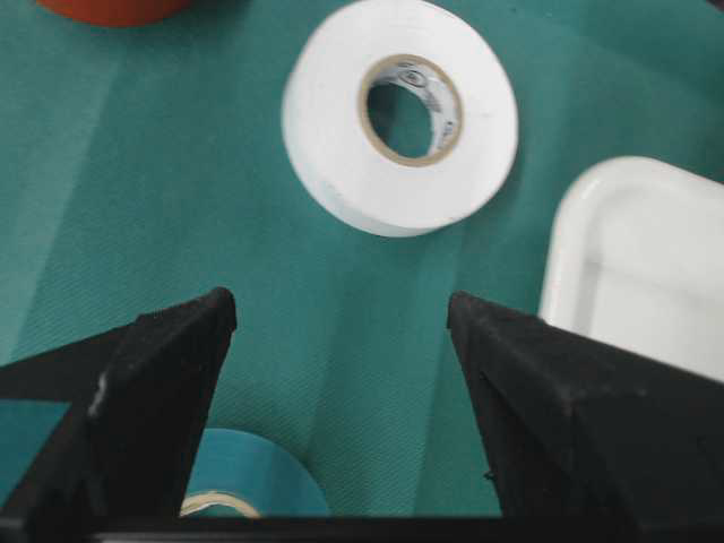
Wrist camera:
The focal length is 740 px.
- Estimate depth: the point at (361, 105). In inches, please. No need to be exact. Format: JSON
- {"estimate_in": 9}
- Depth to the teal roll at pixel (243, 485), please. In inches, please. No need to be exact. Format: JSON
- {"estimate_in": 8}
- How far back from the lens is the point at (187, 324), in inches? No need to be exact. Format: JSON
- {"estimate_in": 5}
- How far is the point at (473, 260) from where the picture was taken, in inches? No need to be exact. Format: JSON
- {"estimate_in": 10}
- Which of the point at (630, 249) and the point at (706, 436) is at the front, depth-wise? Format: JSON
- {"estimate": "point at (706, 436)"}
